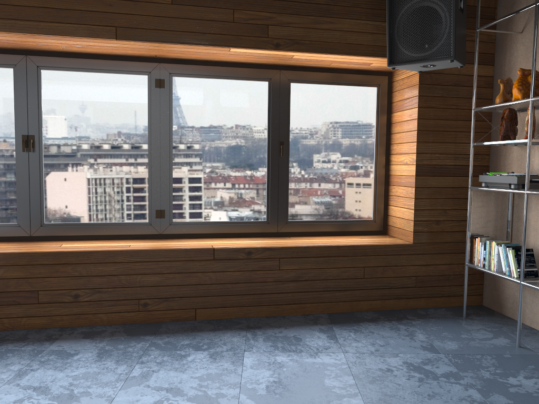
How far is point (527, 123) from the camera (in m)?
3.044
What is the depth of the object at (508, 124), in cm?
327.0
